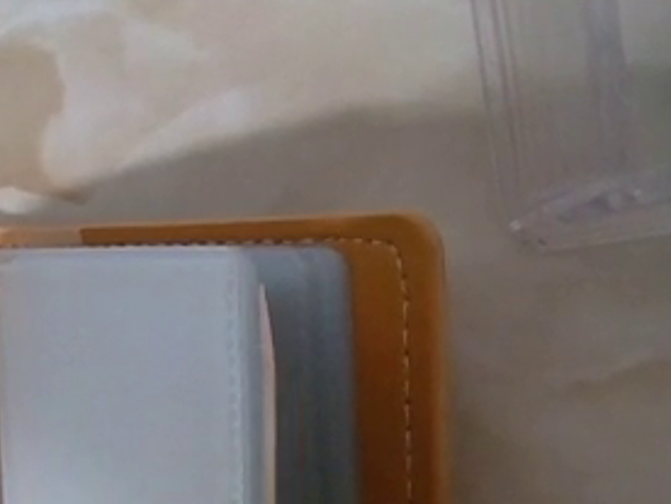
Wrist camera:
Operator: What is the depth value of point <268, 215>?
Robot: Approximately 14.1 cm.
Operator: What is the depth value of point <326, 159>?
Robot: Approximately 13.8 cm.
Operator: What is the depth value of point <489, 305>?
Robot: Approximately 12.9 cm.
Operator: What is the depth value of point <324, 490>?
Robot: Approximately 11.0 cm.
